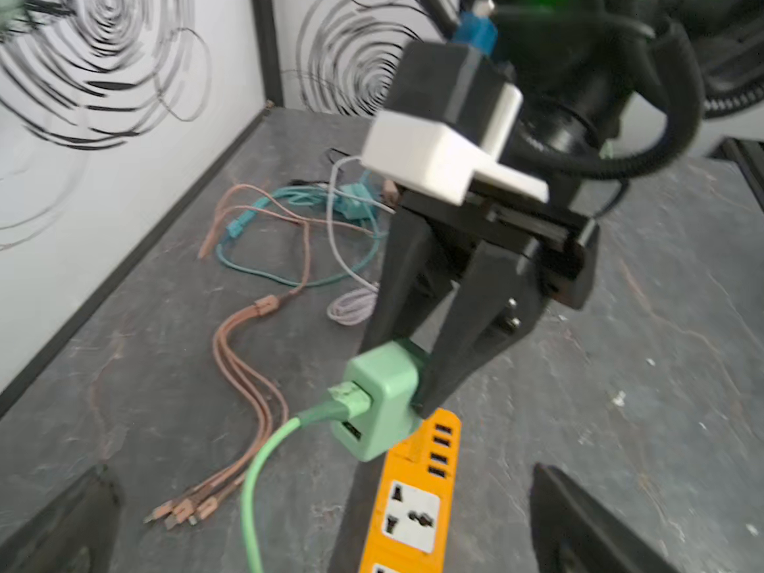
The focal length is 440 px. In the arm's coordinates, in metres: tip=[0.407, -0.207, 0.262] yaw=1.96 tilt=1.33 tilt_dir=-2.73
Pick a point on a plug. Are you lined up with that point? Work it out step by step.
Plug: pixel (381, 400)
Going straight down, the gripper lands: below the image
Offset right in the image ≈ 0.020 m
Offset up in the image ≈ 0.061 m
Image right, in the arm's axes = (cos(yaw), sin(yaw)) = (cos(1.96), sin(1.96)) = (-0.379, 0.925)
Image up, in the arm's axes = (-sin(yaw), cos(yaw)) = (-0.925, -0.379)
Move = offset right * image right + offset up * image up = 0.020 * (-0.379, 0.925) + 0.061 * (-0.925, -0.379) = (-0.064, -0.005) m
New position = tip + move = (0.407, -0.207) + (-0.064, -0.005) = (0.343, -0.212) m
Length of the move = sqrt((-0.064)^2 + (-0.005)^2) = 0.064 m
Lined up (within 0.02 m)? 0.064 >= 0.02, so no
